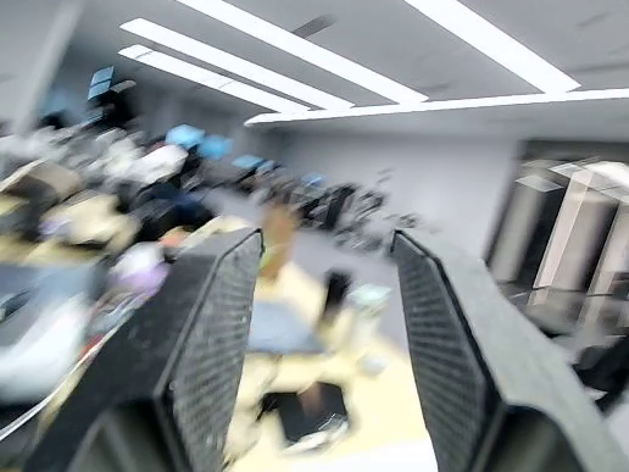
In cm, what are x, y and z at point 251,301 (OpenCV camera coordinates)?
(-1.6, 1.6, 9.3)

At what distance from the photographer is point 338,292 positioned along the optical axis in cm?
112.2

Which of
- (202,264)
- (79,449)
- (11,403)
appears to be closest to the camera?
(79,449)

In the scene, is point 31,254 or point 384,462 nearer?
point 384,462

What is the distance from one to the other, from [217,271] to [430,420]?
51mm

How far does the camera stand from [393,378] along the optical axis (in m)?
0.90

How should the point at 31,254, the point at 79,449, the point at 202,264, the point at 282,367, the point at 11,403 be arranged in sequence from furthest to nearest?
the point at 31,254 > the point at 282,367 > the point at 11,403 > the point at 202,264 > the point at 79,449

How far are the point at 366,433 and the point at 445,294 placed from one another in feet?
2.29

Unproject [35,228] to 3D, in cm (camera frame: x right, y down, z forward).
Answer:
(-86.3, -2.3, 118.5)

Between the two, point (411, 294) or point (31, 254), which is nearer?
point (411, 294)

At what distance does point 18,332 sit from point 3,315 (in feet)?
0.24

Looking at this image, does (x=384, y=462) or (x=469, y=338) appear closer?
(x=469, y=338)

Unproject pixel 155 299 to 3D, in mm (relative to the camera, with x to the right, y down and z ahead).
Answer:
(-28, 11, 67)

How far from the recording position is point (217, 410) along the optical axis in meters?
0.07

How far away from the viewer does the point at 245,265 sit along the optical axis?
0.09 metres

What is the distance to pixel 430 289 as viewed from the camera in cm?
7.1

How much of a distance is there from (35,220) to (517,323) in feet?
4.71

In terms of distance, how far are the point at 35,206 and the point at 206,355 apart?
4.576 feet

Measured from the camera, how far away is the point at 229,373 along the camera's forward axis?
0.08 metres

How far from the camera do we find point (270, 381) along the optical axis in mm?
763

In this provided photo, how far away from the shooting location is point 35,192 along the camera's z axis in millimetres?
1175

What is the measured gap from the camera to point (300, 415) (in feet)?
2.18
